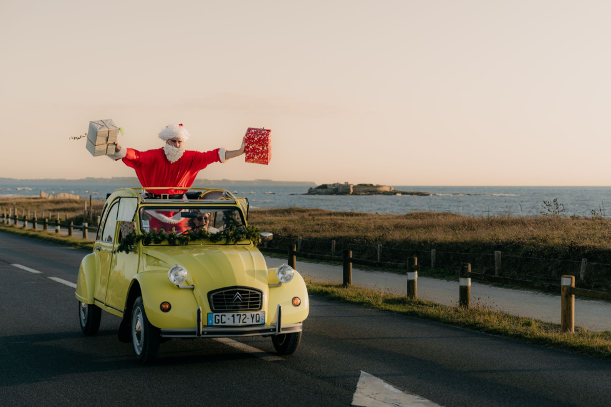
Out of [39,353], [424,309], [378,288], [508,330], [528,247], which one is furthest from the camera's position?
[528,247]

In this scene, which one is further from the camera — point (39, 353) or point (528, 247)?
point (528, 247)

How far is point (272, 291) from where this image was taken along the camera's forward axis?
6.91m

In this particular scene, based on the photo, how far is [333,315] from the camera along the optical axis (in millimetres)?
10564

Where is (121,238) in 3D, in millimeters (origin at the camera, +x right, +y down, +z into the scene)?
(-2286, 435, 7838)

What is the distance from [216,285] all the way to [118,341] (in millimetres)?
2248

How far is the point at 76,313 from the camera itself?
1025cm

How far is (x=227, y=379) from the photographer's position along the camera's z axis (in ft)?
20.3

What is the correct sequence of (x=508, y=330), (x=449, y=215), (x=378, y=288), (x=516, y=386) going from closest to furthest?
(x=516, y=386) < (x=508, y=330) < (x=378, y=288) < (x=449, y=215)

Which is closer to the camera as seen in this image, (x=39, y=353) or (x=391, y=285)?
(x=39, y=353)

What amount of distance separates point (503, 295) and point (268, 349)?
24.9 feet

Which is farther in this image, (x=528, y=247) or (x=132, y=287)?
(x=528, y=247)

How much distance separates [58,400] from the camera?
5403 mm

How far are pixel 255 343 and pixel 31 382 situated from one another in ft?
9.32

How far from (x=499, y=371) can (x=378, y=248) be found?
13518mm

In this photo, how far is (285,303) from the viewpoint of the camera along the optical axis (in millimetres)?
6880

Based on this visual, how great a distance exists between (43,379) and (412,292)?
7.52 meters

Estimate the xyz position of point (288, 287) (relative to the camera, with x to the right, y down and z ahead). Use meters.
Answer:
(-0.19, 0.93, 7.05)

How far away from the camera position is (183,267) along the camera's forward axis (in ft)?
22.1

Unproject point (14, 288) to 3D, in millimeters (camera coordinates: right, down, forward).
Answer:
(-6082, 1774, 13149)

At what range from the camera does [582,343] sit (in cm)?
806

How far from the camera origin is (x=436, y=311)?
1054 cm

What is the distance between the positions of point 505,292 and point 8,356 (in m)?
10.5
